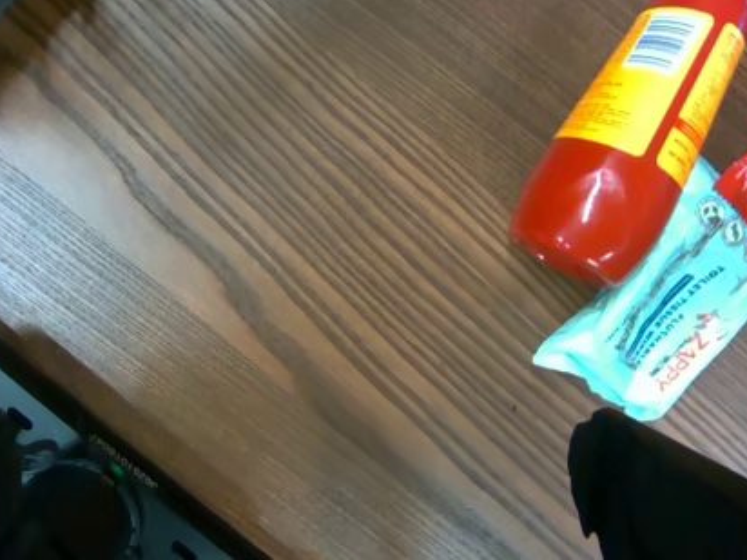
Query: How much does the wrist need to advance for the fingertips to be even with the red bottle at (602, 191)? Measure in cm. A rough figure will do. Return JSON.
Result: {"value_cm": 16}
Query: distance gripper fingertips→the teal pouch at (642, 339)? Measure in cm. A rough figure will do. Return JSON.
Result: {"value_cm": 25}
Query: What's the sideways correction so the jaws line up with the red bottle? Measure in cm. A rough figure will do. Return JSON. Count right as positive.
Result: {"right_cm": 13}
